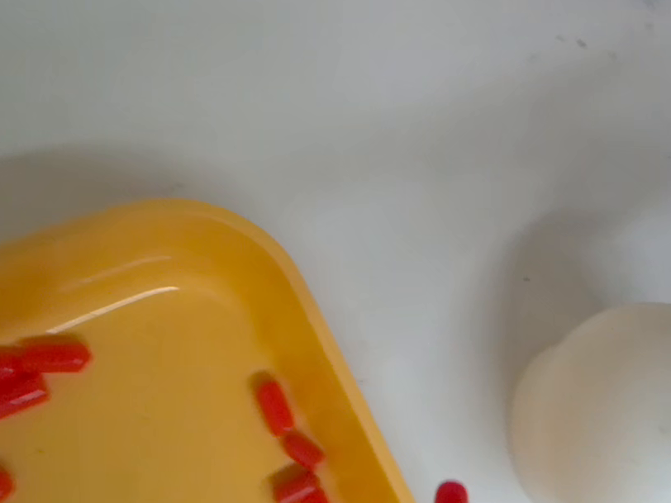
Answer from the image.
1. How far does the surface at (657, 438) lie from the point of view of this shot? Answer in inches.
8.0 in
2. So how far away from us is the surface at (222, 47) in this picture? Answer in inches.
12.5 in
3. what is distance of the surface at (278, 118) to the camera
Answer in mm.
315 mm
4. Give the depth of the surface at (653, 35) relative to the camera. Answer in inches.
16.4 in
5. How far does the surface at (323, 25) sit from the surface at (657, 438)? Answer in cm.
27.5 cm
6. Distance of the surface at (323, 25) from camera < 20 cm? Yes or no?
No
